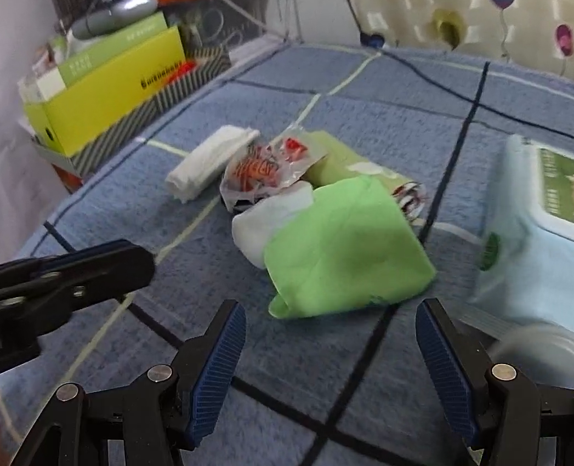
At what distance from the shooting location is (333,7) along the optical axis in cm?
53.8

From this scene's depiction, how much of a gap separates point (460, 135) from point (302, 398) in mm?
272

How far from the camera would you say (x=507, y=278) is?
13.6 cm

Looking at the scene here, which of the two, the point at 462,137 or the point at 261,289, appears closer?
the point at 261,289

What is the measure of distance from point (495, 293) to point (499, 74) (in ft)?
1.267

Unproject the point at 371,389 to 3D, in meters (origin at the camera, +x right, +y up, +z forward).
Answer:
(0.043, -0.084, 0.162)

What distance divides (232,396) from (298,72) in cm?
42.0

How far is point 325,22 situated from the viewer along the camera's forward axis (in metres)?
0.573

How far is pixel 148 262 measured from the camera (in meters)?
0.142

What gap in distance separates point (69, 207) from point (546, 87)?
62.0 centimetres

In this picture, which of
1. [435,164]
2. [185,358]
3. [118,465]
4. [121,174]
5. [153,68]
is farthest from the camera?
[153,68]

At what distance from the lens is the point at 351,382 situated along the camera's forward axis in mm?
167

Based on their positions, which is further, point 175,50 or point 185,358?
point 175,50

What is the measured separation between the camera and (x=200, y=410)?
0.246ft

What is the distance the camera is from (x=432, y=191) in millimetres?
246

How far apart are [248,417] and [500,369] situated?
138 mm

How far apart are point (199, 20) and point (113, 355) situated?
61.7 centimetres

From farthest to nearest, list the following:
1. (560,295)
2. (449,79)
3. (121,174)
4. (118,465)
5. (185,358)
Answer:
(449,79), (121,174), (118,465), (560,295), (185,358)

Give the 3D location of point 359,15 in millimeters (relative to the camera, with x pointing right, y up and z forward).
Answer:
(117, 378, 489)

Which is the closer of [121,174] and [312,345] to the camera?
[312,345]

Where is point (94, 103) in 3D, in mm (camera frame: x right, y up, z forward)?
(-290, 183, 413)

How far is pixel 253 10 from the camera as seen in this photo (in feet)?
1.986

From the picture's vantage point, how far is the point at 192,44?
56.2cm
